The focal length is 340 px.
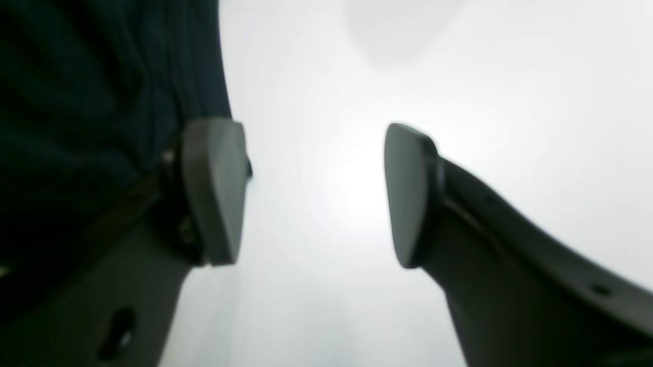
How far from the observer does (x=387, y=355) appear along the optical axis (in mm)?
188

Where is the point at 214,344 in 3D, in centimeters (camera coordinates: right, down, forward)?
(-5.1, 7.3, 15.5)

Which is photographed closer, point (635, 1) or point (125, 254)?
point (125, 254)

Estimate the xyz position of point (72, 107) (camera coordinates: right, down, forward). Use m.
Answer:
(-0.103, -0.031, 0.134)

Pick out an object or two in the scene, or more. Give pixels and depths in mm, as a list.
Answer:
- shirt (37, 72): 131 mm

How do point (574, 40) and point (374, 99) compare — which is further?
point (574, 40)

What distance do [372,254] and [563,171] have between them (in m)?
0.177

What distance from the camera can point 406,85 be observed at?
22.1cm

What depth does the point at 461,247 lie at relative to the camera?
76mm

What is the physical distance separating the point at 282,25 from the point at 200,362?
0.580 ft

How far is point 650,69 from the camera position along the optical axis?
33.7cm

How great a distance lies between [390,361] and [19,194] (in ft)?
0.610

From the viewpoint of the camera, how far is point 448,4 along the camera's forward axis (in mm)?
246

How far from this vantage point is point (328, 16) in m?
0.205

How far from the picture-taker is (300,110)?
7.44 inches

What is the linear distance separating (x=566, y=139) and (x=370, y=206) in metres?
0.184

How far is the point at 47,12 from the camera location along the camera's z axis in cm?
14.2

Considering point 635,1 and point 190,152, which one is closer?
point 190,152
